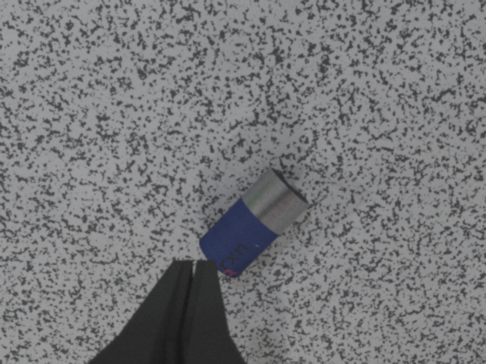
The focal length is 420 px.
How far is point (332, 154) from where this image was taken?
208 mm

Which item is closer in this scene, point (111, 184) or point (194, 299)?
point (194, 299)

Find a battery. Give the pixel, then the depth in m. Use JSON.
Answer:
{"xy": [253, 223], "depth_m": 0.188}

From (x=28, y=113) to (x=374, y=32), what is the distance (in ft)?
0.54

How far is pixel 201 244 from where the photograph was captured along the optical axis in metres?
0.20

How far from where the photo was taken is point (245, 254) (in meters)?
0.19

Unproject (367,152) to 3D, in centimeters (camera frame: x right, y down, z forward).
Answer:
(6.2, -1.4, 20.8)

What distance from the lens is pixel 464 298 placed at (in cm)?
23.3

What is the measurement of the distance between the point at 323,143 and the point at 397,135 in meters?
0.04

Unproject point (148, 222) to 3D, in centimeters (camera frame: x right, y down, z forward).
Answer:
(-4.8, 2.0, 21.3)

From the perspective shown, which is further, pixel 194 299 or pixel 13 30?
pixel 13 30

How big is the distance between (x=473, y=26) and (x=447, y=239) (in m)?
0.11

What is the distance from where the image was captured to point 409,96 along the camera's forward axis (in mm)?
202

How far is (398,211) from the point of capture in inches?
8.56

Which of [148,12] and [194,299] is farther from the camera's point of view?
[148,12]

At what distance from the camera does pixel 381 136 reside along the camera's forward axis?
0.678 feet

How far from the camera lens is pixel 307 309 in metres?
0.23

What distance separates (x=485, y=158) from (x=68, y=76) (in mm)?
205
